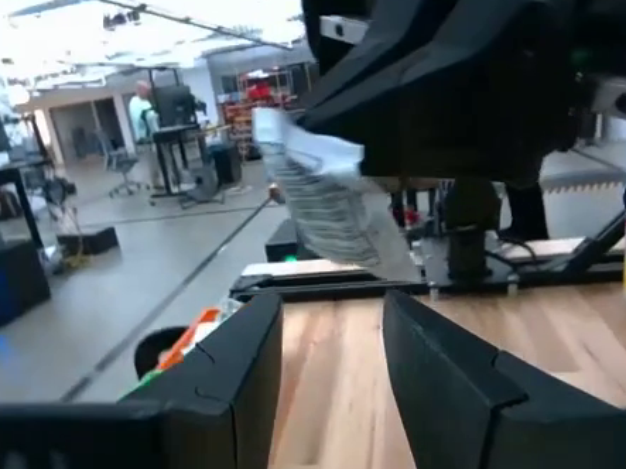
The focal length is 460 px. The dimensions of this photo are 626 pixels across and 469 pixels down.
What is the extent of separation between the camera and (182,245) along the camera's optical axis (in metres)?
4.14

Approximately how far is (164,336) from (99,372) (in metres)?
1.96

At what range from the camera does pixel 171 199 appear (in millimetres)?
5864

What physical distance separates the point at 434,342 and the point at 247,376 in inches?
1.29

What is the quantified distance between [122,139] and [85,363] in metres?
3.94

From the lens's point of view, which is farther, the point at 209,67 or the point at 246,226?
the point at 209,67

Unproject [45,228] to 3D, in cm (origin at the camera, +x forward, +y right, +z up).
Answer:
(445.0, -265.7, 6.3)

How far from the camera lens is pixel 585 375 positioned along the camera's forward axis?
18.40 inches

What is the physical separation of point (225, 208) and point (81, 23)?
267.9 centimetres

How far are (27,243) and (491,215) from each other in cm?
339.0

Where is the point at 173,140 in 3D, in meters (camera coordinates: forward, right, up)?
(5.684, -1.754, 1.176)

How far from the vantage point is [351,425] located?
446 millimetres

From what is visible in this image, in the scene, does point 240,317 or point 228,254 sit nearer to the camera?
point 240,317

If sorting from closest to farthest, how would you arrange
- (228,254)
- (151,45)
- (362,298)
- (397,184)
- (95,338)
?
(397,184)
(362,298)
(95,338)
(228,254)
(151,45)

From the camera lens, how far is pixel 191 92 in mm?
5651

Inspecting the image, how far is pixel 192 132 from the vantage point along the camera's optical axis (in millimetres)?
5726

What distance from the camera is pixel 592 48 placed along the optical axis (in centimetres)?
13.2

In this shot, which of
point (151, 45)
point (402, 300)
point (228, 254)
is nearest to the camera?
point (402, 300)

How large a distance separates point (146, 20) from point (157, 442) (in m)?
6.17

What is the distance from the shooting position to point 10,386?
2.23 metres

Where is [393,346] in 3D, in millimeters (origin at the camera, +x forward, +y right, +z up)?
(96, 17, -24)

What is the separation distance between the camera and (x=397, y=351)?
0.310 ft

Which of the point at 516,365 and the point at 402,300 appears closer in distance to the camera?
the point at 516,365
